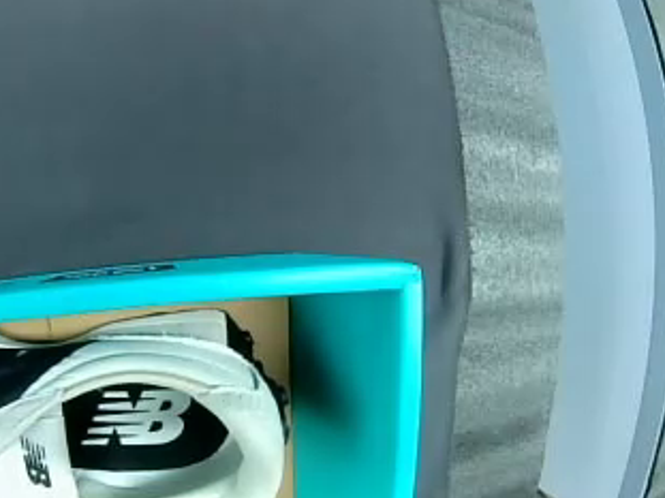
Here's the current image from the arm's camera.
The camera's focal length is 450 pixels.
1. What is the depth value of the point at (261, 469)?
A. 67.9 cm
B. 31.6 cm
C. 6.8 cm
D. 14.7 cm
D
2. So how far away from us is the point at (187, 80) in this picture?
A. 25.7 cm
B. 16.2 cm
A
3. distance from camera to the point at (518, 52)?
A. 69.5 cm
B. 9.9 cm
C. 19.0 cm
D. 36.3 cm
D
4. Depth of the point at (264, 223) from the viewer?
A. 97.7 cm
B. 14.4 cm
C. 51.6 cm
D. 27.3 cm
D
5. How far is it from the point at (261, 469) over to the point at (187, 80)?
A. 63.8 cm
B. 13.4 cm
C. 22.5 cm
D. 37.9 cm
C
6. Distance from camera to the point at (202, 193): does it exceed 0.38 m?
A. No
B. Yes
A
